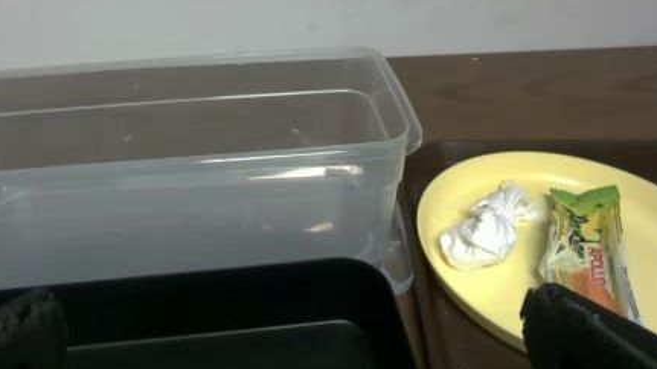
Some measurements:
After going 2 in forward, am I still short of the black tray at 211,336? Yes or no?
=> Yes.
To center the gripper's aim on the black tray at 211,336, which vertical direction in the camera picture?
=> down
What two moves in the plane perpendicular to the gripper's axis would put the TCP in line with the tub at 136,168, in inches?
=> 3.1 left; 2.1 down
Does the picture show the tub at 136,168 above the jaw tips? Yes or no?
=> Yes.
